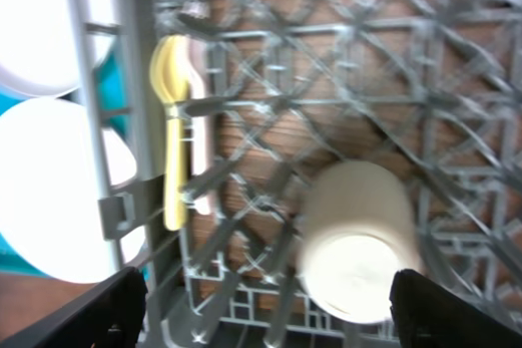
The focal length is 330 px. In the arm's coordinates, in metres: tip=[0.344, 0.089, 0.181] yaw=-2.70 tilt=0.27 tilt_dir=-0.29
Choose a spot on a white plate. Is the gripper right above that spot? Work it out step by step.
White plate: at (37, 166)
Going straight down, the gripper lands at: (312, 156)
Error right in the picture ≈ -0.278 m
Error up in the picture ≈ -0.026 m
Picture right, in the arm's axes = (cos(yaw), sin(yaw)) = (cos(-2.70), sin(-2.70)) = (-0.904, -0.427)
Picture up, in the arm's axes = (-sin(yaw), cos(yaw)) = (0.427, -0.904)
Move = error right × picture right + error up × picture up = -0.278 × (-0.904, -0.427) + (-0.026) × (0.427, -0.904) = (0.240, 0.142) m
New position = tip + move = (0.344, 0.089) + (0.240, 0.142) = (0.584, 0.231) m
Length of the move = √(0.240² + 0.142²) = 0.279 m
Lined up (within 0.02 m)? 0.279 ≥ 0.02, so no
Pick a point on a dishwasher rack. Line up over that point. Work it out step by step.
Dishwasher rack: at (516, 61)
Going straight down, the gripper lands at: (312, 156)
Error right in the picture ≈ 0.132 m
Error up in the picture ≈ 0.073 m
Picture right, in the arm's axes = (cos(yaw), sin(yaw)) = (cos(-2.70), sin(-2.70)) = (-0.904, -0.427)
Picture up, in the arm's axes = (-sin(yaw), cos(yaw)) = (0.427, -0.904)
Move = error right × picture right + error up × picture up = 0.132 × (-0.904, -0.427) + 0.073 × (0.427, -0.904) = (-0.088, -0.122) m
New position = tip + move = (0.344, 0.089) + (-0.088, -0.122) = (0.256, -0.033) m
Length of the move = √((-0.088)² + (-0.122)²) = 0.150 m
Lined up to begin with (within 0.02 m)? 0.150 ≥ 0.02, so no
